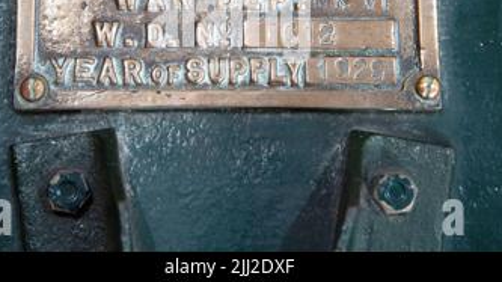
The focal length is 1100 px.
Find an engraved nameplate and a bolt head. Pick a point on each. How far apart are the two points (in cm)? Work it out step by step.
Engraved nameplate: pixel (226, 14), depth ≈ 34.7 cm
Bolt head: pixel (68, 192), depth ≈ 33.8 cm
Offset in the image plane ≈ 7.3 cm
Depth offset = 34.7 − 33.8 = 0.9 cm
Distance = √(offset in the image plane² + depth offset²) = √(7.3² + 0.9²) = 7.4 cm
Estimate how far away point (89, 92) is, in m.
0.34
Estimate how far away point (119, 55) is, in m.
0.35
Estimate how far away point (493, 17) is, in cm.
35.0
